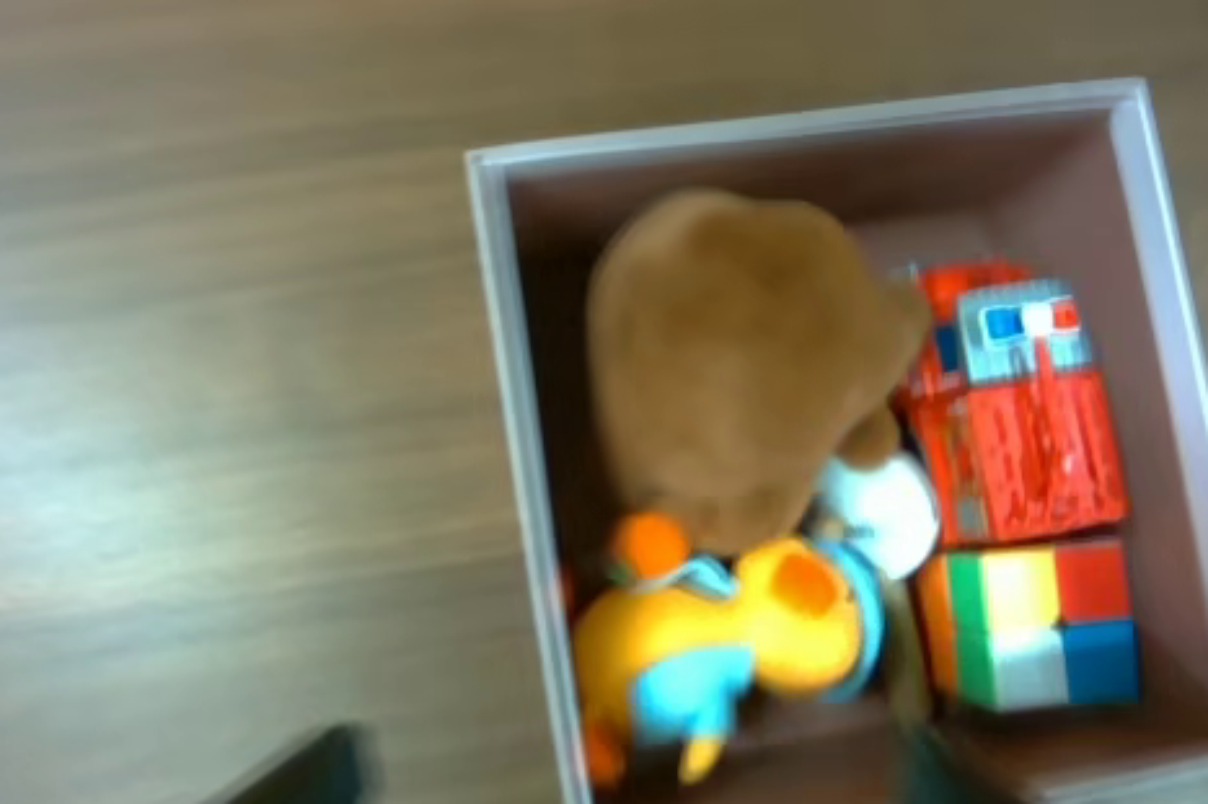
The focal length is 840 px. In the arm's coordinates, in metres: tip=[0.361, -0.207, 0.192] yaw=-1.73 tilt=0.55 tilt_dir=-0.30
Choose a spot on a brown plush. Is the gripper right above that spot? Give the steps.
Brown plush: pixel (754, 334)
Where the gripper would land: (587, 625)
Error right in the picture: about 0.043 m
Error up in the picture: about 0.082 m
Picture right, in the arm's axes = (cos(yaw), sin(yaw)) = (cos(-1.73), sin(-1.73)) = (-0.159, -0.987)
Picture up, in the arm's axes = (-sin(yaw), cos(yaw)) = (0.987, -0.159)
Move = error right * picture right + error up * picture up = 0.043 * (-0.159, -0.987) + 0.082 * (0.987, -0.159) = (0.074, -0.055) m
New position = tip + move = (0.361, -0.207) + (0.074, -0.055) = (0.435, -0.262) m
Distance to move = sqrt(0.074^2 + (-0.055)^2) = 0.092 m
Lined up (within 0.02 m)? 0.092 >= 0.02, so no
